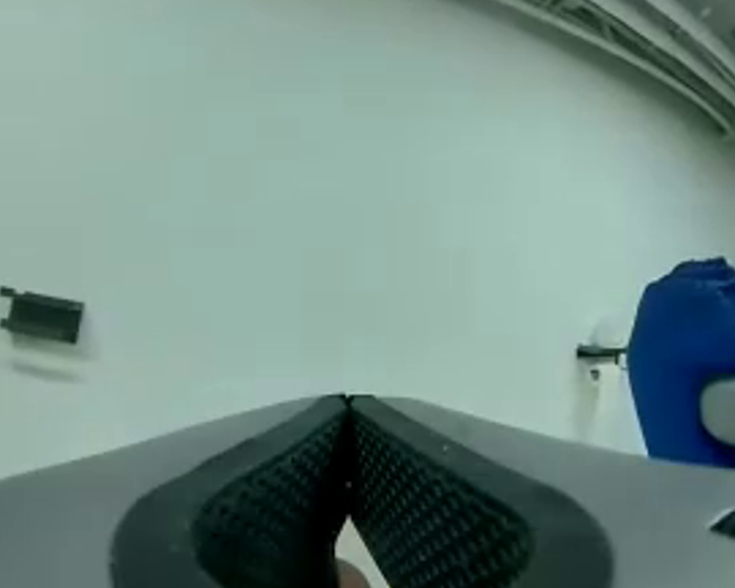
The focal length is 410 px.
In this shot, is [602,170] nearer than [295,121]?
No

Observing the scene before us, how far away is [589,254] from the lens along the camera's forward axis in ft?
5.420

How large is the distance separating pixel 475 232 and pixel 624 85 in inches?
66.37

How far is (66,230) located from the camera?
2.924 ft

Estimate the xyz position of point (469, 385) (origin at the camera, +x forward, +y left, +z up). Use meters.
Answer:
(1.324, -0.325, -0.297)

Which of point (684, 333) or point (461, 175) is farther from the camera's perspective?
point (461, 175)

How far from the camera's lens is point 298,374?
43.40 inches

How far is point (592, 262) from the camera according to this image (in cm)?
165.3

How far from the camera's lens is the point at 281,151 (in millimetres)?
1149

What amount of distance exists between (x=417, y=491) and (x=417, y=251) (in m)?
1.233

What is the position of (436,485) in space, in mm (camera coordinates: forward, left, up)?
(84, -14, -40)

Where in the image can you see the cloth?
(714, 349)

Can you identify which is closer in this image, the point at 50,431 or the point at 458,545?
the point at 458,545

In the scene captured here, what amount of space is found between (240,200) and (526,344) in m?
1.082

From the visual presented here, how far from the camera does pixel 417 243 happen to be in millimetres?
1304

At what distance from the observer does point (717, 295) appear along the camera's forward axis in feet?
0.498

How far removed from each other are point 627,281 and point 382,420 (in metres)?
2.031

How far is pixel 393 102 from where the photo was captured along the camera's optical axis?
1.336 metres
